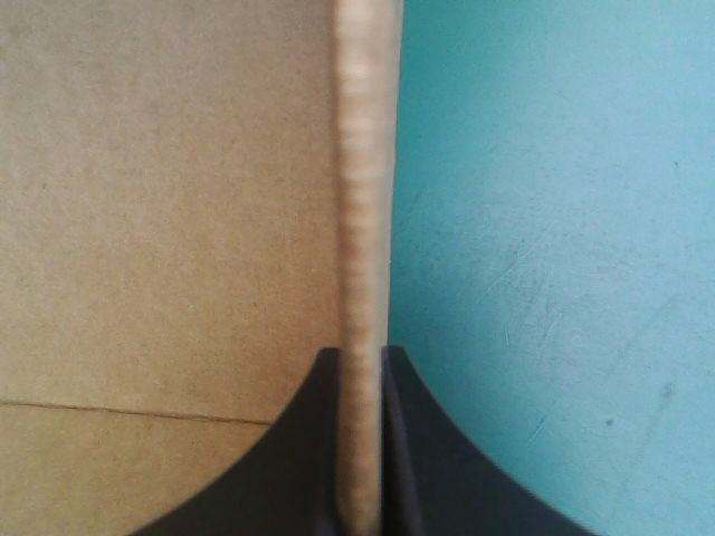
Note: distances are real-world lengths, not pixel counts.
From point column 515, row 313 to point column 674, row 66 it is 7.9 inches.
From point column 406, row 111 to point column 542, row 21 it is 4.7 inches.
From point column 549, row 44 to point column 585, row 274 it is 6.8 inches.
